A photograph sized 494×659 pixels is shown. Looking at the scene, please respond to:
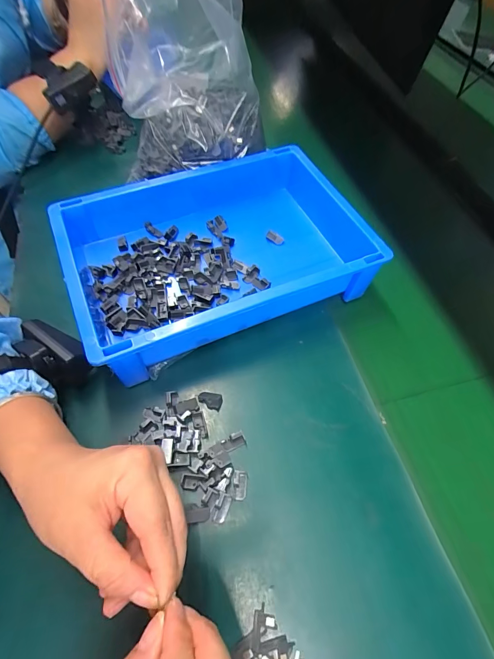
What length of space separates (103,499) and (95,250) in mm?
306

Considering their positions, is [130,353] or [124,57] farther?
[124,57]

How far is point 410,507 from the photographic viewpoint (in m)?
0.280

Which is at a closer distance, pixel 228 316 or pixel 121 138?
pixel 228 316

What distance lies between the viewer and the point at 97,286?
0.369 meters

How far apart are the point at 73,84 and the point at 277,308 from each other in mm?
436

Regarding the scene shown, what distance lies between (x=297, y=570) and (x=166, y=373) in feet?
0.666

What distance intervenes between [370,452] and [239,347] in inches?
6.22

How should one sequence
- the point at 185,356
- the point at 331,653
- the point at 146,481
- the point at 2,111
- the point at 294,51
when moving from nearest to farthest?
the point at 146,481, the point at 331,653, the point at 185,356, the point at 2,111, the point at 294,51

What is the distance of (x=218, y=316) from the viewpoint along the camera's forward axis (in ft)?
0.981

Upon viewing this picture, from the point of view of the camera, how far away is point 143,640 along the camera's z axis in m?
0.166

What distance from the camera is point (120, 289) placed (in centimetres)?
36.9

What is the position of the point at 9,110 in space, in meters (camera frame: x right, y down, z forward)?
(-0.328, -0.302, 0.471)

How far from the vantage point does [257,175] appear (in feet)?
1.435

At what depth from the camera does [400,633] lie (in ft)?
0.785

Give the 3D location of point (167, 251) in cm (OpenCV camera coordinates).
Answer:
(-9.4, -9.2, 40.1)

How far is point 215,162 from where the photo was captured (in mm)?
412

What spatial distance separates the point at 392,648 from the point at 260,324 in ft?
0.907

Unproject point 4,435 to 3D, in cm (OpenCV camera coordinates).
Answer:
(-16.0, 7.0, 22.4)

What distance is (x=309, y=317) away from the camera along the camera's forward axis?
0.378 meters

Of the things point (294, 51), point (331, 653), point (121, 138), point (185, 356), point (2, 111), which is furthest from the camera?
point (294, 51)

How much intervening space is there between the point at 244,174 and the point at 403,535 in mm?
410

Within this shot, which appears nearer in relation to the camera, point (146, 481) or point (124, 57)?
point (146, 481)
